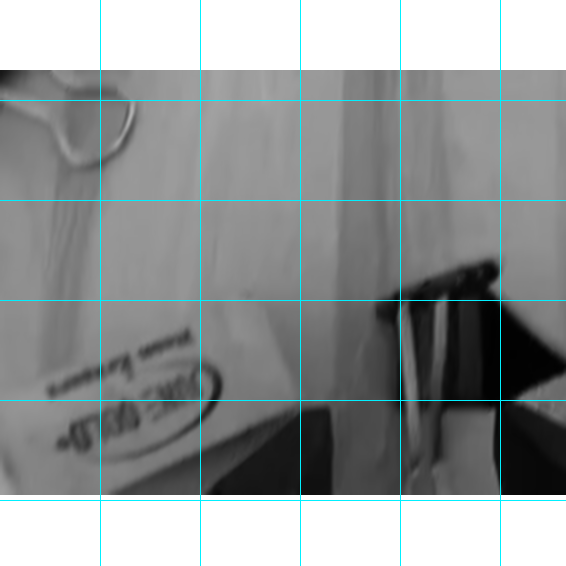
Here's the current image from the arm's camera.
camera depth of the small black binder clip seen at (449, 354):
9.5 cm
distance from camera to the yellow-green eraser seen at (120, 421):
9.6 cm
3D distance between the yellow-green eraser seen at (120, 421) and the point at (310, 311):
3.5 cm
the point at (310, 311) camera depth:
11.2 cm
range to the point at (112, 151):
11.0 cm
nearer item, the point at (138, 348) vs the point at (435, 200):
The point at (138, 348)
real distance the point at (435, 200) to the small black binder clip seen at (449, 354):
3.7 cm
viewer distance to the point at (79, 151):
10.9 cm
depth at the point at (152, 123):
11.2 cm
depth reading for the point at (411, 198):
12.0 cm
